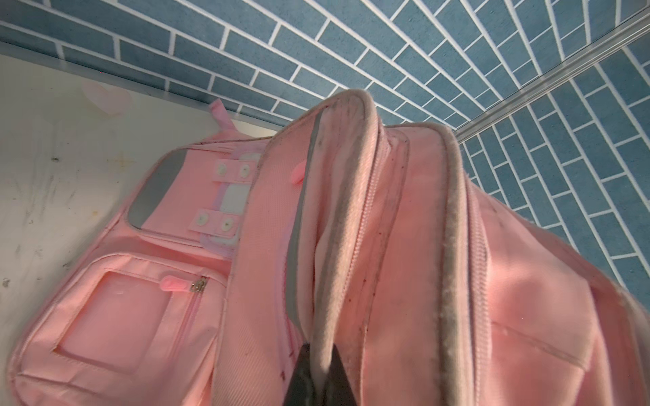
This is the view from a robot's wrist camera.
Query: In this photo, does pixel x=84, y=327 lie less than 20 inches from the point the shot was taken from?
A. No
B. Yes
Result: B.
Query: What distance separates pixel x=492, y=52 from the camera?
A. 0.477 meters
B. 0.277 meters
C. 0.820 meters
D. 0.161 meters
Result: A.
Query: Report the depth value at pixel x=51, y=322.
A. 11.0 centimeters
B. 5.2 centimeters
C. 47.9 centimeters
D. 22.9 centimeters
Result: D.
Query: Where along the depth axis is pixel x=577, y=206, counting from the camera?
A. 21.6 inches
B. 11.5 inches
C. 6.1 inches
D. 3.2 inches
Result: A.
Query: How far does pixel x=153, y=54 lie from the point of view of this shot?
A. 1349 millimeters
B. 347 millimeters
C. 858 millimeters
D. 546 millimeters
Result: B.
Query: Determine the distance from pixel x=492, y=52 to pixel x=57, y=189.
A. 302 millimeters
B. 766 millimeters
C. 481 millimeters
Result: B.
